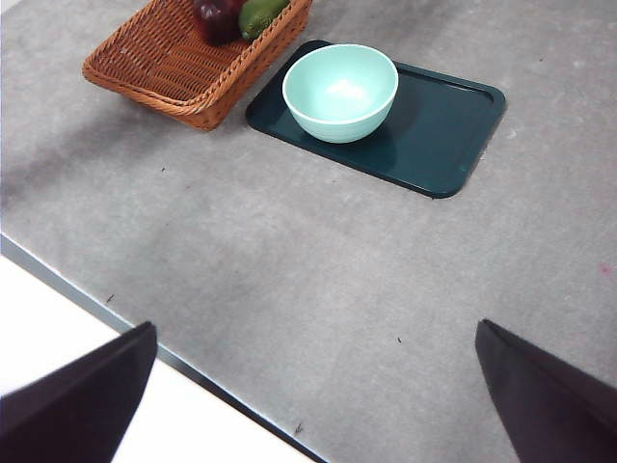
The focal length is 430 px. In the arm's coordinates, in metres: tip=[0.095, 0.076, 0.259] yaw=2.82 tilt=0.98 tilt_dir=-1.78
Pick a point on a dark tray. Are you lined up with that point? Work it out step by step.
Dark tray: pixel (427, 145)
Where the gripper would land if it went straight down: (371, 455)
Gap right in the image ≈ 0.080 m
Gap up in the image ≈ 0.294 m
Image right, in the arm's axes = (cos(yaw), sin(yaw)) = (cos(2.82), sin(2.82)) = (-0.949, 0.316)
Image up, in the arm's axes = (-sin(yaw), cos(yaw)) = (-0.316, -0.949)
Move = gap right · image right + gap up · image up = 0.080 · (-0.949, 0.316) + 0.294 · (-0.316, -0.949) = (-0.169, -0.254) m
New position = tip + move = (0.095, 0.076) + (-0.169, -0.254) = (-0.074, -0.178) m
Length of the move = √((-0.169)² + (-0.254)²) = 0.305 m
Lined up (within 0.02 m)? 0.305 ≥ 0.02, so no
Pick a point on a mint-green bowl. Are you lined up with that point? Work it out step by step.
Mint-green bowl: pixel (339, 89)
Where the gripper would land if it went straight down: (371, 455)
Gap right in the image ≈ -0.008 m
Gap up in the image ≈ 0.373 m
Image right, in the arm's axes = (cos(yaw), sin(yaw)) = (cos(2.82), sin(2.82)) = (-0.949, 0.316)
Image up, in the arm's axes = (-sin(yaw), cos(yaw)) = (-0.316, -0.949)
Move = gap right · image right + gap up · image up = -0.008 · (-0.949, 0.316) + 0.373 · (-0.316, -0.949) = (-0.110, -0.357) m
New position = tip + move = (0.095, 0.076) + (-0.110, -0.357) = (-0.015, -0.281) m
Length of the move = √((-0.110)² + (-0.357)²) = 0.374 m
Lined up (within 0.02 m)? 0.374 ≥ 0.02, so no
